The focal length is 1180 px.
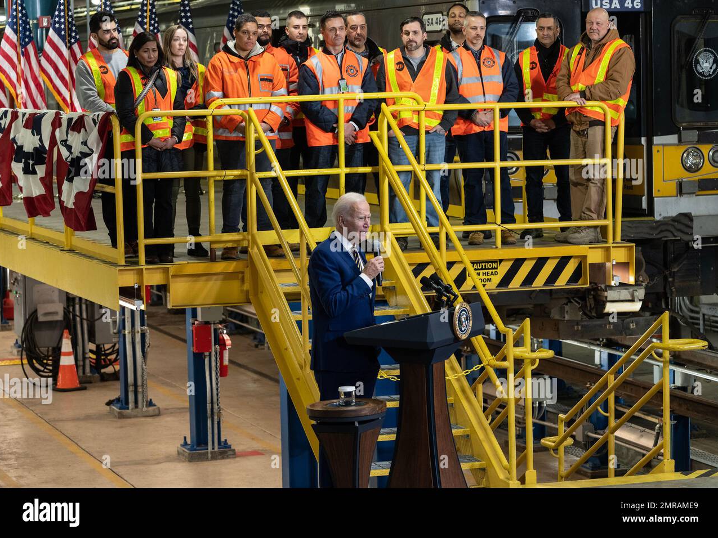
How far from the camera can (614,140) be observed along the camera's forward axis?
12.7 m

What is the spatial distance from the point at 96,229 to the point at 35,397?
9811 mm

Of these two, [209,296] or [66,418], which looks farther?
[66,418]

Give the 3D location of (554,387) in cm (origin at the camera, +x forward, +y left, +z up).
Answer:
(1532, -253, -153)

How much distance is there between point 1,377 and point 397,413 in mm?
13252

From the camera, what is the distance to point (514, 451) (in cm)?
759

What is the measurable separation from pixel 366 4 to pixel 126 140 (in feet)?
17.1

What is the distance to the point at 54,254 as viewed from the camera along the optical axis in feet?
34.3

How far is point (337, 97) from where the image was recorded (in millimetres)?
9321

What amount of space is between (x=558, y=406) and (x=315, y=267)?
28.7 feet

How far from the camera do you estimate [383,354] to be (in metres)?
8.92

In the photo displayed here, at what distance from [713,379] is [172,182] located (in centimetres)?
612

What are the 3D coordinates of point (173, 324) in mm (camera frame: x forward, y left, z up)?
(25677, 4031, -1203)

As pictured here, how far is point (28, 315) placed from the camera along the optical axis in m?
18.4

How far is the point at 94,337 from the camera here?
1880 cm

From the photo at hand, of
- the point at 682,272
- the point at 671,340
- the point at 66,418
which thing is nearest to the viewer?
the point at 671,340

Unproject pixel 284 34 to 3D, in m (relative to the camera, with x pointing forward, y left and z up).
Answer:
(13.42, 0.85, 2.66)

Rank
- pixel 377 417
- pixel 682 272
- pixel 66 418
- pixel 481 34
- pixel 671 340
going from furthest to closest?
1. pixel 66 418
2. pixel 682 272
3. pixel 481 34
4. pixel 671 340
5. pixel 377 417

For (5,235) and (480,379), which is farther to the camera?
(5,235)

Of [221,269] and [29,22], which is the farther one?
[29,22]

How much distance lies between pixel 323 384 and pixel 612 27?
4796 mm

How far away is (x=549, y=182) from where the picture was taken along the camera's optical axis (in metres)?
12.8

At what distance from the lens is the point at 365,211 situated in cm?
709
